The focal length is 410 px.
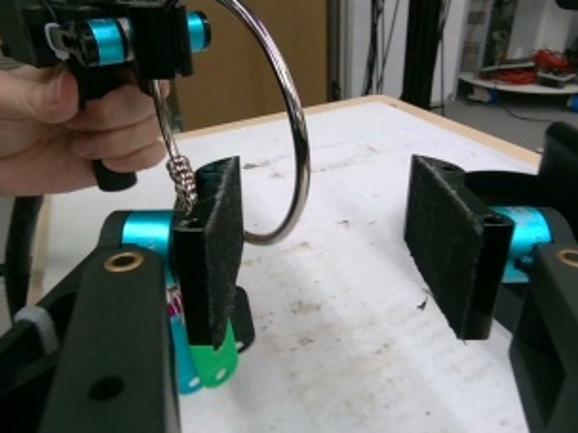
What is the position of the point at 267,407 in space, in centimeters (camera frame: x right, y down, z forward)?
(-1.2, 10.6, 23.0)

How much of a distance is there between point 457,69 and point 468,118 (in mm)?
307

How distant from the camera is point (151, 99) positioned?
23.1cm

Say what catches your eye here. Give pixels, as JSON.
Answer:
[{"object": "ring", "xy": [270, 118]}]

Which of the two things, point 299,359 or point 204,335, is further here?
point 299,359

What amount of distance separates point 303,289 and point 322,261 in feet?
0.123

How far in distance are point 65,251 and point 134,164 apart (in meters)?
0.176

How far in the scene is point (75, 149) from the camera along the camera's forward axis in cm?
23.5

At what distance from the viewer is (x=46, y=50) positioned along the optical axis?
0.184 m

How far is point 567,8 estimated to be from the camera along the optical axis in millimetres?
297

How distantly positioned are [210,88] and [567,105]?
2.189 metres

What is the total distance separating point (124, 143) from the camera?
23.2 centimetres

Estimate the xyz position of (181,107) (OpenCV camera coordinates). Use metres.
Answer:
(-0.490, -0.499, 1.881)

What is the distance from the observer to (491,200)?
1.296 ft

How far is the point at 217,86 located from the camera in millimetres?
1868

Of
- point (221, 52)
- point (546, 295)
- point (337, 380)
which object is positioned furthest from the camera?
point (221, 52)

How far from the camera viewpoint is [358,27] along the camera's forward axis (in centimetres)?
177.3

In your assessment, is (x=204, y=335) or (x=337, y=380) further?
(x=337, y=380)
